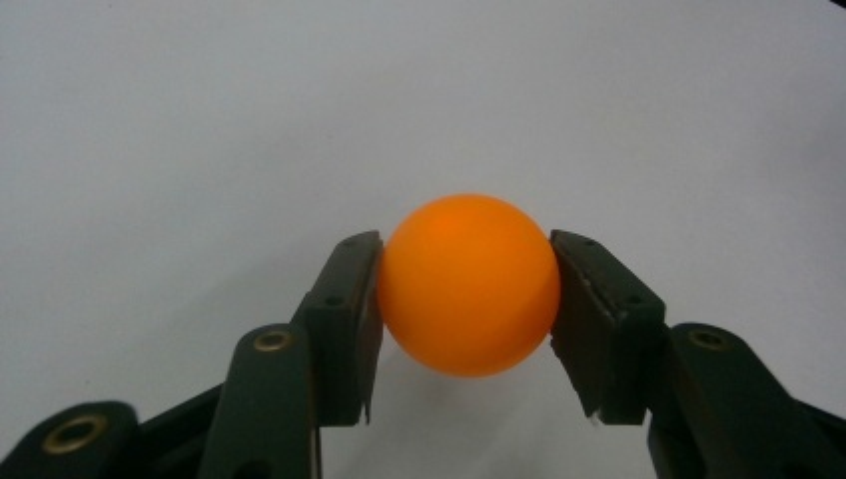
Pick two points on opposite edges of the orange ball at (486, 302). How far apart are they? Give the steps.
Physical span ≈ 3.3 cm
Endpoints: (405, 221), (533, 349)
Apparent span = sqrt((533 - 405)^2 + (349 - 221)^2) = 181 px
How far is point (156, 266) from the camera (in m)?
0.143
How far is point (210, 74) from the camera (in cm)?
19.0
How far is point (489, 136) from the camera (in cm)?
19.7
